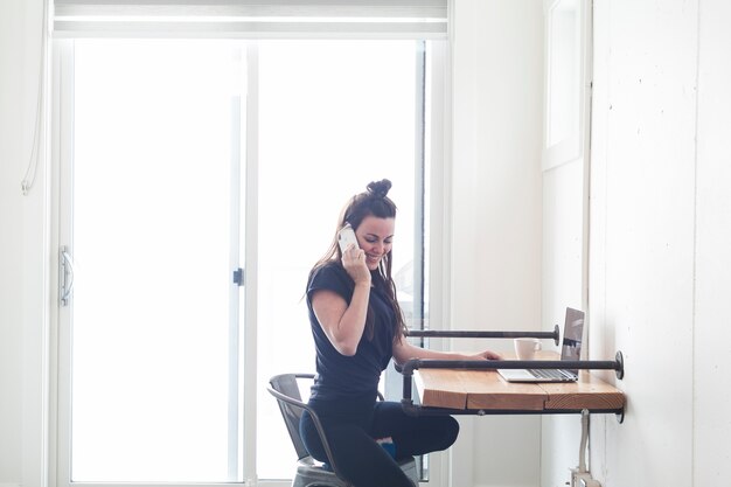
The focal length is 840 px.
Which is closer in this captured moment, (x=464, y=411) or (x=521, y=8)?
(x=464, y=411)

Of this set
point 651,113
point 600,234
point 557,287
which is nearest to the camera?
point 651,113

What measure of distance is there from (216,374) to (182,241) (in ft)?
1.99

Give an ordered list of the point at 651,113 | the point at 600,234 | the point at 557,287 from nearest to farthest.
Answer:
the point at 651,113, the point at 600,234, the point at 557,287

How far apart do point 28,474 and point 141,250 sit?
41.1 inches

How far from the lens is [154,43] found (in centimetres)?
370

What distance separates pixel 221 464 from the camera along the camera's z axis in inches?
147

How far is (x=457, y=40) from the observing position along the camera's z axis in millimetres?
3521

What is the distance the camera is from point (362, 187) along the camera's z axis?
12.3ft

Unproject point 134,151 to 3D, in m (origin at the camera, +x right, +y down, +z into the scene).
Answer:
(-1.02, -0.41, 3.73)

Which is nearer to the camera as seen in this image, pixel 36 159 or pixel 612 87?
pixel 612 87

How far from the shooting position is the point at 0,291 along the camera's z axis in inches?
139

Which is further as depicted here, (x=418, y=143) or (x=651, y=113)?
(x=418, y=143)

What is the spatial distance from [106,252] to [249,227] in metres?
0.65

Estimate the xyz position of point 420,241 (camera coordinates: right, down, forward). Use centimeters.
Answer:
(25, -1, 373)

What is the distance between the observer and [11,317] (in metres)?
3.53

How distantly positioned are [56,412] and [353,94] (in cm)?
189

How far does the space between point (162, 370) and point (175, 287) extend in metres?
0.37

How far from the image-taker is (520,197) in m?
3.52

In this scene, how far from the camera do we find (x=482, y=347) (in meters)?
3.54

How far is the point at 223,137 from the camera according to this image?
3734 mm

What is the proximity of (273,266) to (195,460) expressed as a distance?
925 mm

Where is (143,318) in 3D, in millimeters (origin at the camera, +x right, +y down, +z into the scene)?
(-980, 329, 3711)
